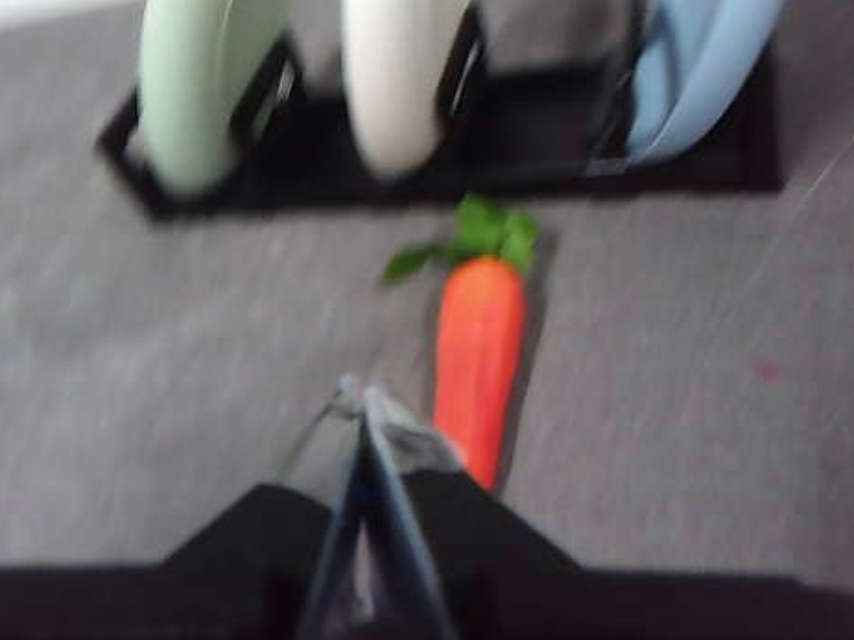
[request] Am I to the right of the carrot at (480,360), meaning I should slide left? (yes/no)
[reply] no
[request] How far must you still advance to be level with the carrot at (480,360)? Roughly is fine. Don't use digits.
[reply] twenty-one centimetres
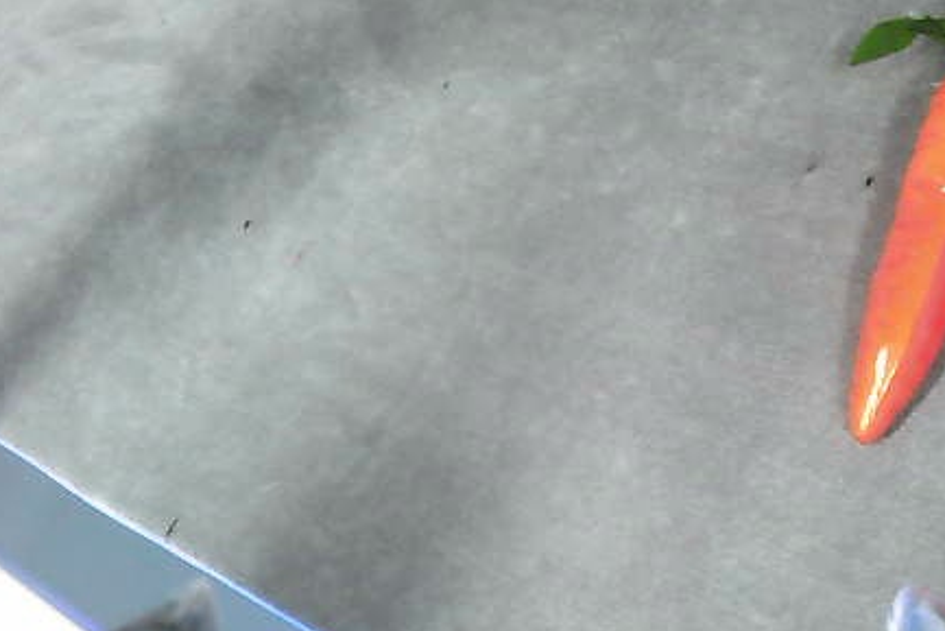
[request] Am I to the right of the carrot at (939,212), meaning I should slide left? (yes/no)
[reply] no
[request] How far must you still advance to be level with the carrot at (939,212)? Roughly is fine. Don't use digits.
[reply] twenty-three centimetres
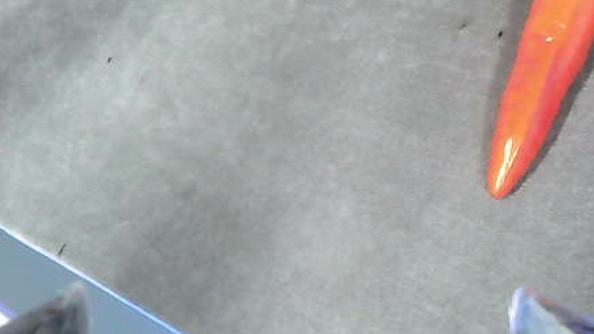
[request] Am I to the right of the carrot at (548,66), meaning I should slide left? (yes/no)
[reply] no
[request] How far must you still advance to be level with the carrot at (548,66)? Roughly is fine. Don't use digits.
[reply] twenty-two centimetres
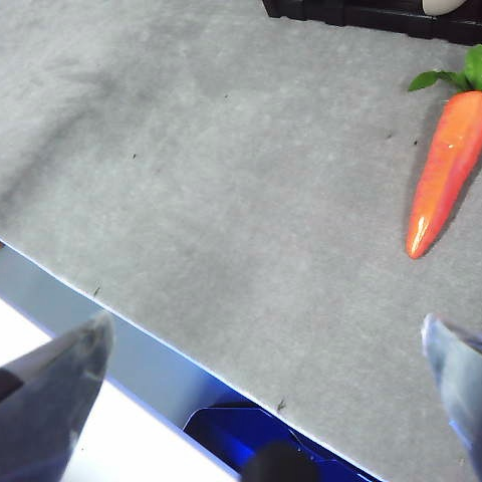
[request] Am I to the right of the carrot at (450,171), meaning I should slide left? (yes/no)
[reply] no
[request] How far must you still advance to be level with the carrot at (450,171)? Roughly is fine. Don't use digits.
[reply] twenty-three centimetres
